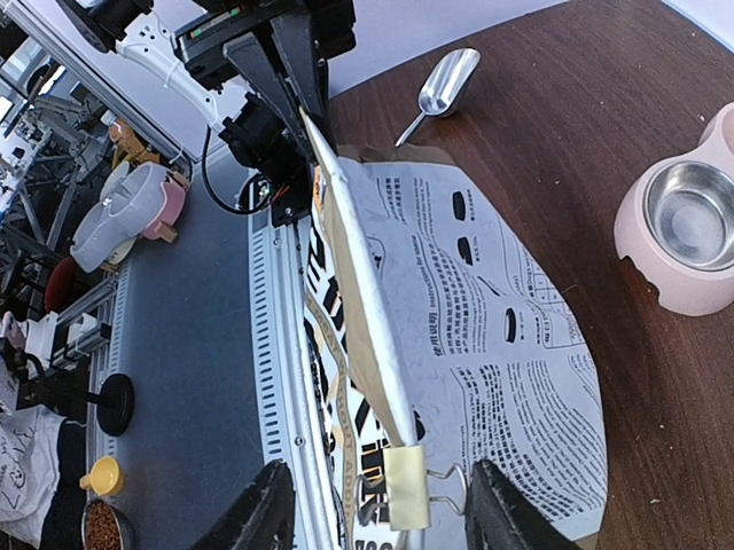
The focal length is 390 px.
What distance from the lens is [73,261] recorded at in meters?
1.73

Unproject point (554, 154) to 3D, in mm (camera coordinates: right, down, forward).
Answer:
(218, -142, 419)

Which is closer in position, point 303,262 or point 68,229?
point 303,262

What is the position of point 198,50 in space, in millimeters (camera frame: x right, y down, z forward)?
(-90, -115, 165)

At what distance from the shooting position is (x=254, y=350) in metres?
0.47

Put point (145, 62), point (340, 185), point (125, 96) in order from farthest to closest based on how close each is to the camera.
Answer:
point (125, 96), point (145, 62), point (340, 185)

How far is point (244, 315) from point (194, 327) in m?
0.10

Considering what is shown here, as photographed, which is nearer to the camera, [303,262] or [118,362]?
[303,262]

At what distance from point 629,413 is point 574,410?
161 millimetres

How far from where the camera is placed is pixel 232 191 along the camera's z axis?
64.6 cm

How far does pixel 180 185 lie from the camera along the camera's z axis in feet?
2.30

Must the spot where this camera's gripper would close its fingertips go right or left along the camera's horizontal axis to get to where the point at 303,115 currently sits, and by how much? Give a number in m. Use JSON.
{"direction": "left", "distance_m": 0.036}

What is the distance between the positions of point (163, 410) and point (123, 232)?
0.36 metres

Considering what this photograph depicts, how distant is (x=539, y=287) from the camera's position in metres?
0.24

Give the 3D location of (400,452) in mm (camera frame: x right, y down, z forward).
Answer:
(8, 50, 101)

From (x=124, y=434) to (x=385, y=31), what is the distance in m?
0.82

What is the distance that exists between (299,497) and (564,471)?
0.31 m

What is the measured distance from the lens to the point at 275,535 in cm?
8.0

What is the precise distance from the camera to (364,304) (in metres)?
0.13

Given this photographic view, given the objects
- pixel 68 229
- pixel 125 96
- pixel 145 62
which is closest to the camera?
pixel 145 62

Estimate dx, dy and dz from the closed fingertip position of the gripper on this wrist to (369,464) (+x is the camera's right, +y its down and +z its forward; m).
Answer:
(-0.003, 0.042, 0.088)

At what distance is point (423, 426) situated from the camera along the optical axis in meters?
0.13

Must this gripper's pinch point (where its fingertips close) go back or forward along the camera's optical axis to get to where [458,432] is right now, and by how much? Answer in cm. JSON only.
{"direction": "forward", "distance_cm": 5.0}

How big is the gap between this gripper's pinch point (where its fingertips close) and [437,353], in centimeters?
7.5

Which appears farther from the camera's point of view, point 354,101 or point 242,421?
point 354,101

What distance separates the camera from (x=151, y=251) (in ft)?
2.26

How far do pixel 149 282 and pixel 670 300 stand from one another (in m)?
0.78
